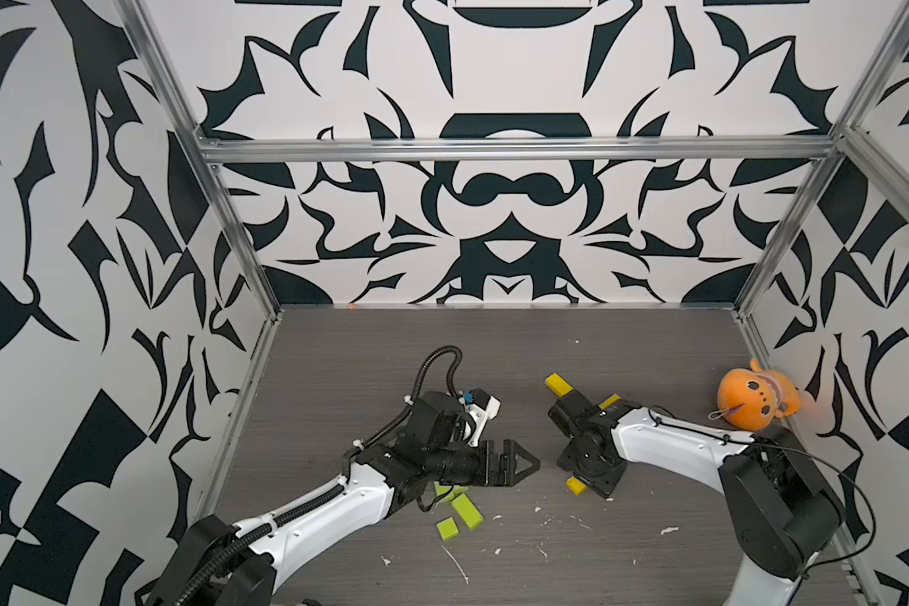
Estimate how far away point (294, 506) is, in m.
0.513
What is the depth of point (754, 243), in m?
1.144
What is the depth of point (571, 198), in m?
1.050
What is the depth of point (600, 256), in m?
1.163
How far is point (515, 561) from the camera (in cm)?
86.0
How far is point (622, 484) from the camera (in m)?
0.945
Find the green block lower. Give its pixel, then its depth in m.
(462, 505), 0.902 m
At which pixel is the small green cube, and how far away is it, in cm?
(446, 527), 88.0 cm
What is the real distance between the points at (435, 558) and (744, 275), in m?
0.968
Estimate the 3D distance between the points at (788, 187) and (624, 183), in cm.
33.3
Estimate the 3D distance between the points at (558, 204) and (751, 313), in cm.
59.6
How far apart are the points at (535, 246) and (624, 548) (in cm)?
66.0
